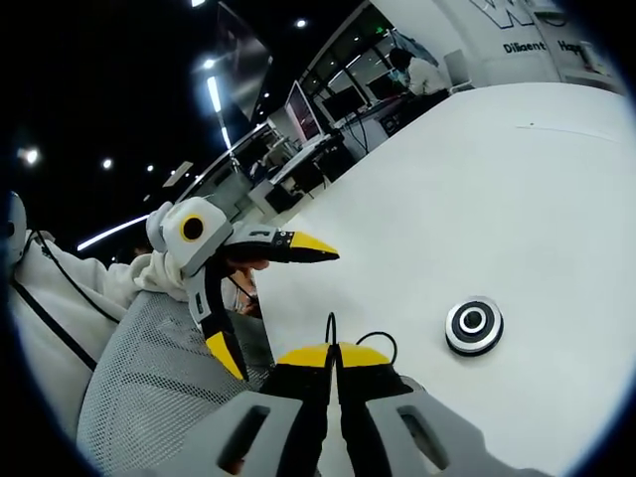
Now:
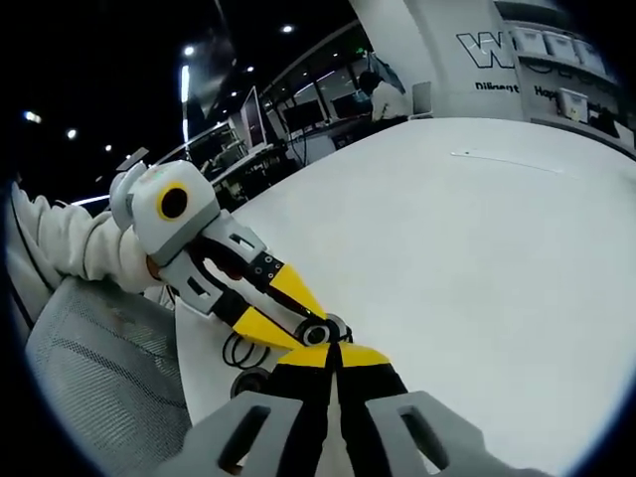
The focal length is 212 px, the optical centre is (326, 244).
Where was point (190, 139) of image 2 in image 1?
[233, 145]
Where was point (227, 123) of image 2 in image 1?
[266, 124]
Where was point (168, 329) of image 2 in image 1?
[257, 341]
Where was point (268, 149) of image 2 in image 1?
[327, 140]
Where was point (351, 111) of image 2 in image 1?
[390, 92]
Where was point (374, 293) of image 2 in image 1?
[496, 281]
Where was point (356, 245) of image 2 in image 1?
[464, 232]
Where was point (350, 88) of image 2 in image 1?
[382, 69]
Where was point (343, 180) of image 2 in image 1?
[419, 162]
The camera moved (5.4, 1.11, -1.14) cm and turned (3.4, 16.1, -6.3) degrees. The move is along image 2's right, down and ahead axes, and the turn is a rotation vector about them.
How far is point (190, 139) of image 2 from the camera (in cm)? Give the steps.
Same point in image 1: (233, 145)
Lens distortion: too large to triangulate
Depth by eye ≈ 338.0 cm
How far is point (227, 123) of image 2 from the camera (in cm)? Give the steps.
Same point in image 1: (266, 124)
Lens distortion: too large to triangulate
Depth by eye ≈ 358.8 cm
